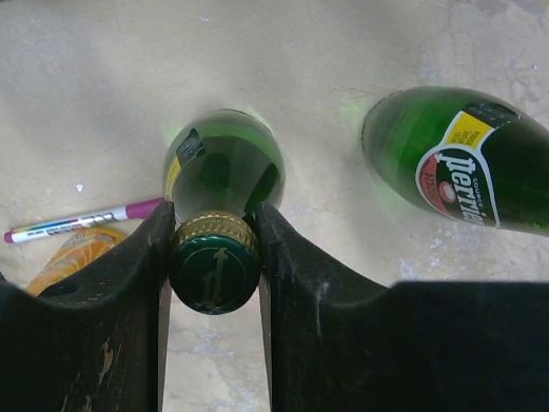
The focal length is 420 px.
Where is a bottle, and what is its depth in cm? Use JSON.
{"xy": [463, 154], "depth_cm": 17.0}
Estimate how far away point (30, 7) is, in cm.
28.7
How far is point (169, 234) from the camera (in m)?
0.130
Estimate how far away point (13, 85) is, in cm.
30.0
